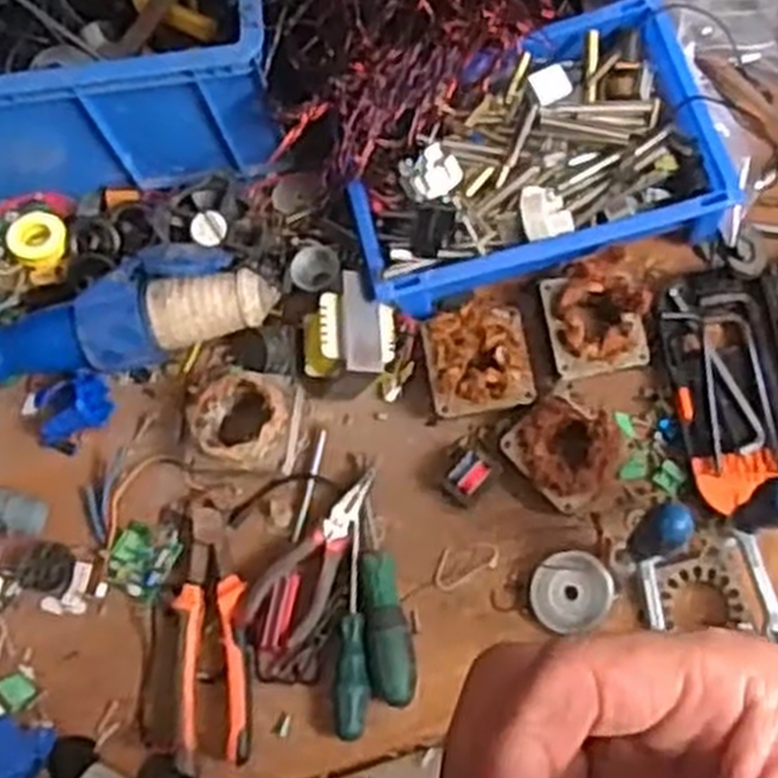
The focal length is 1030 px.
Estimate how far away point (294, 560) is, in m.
0.788
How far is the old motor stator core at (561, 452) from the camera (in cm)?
81.9
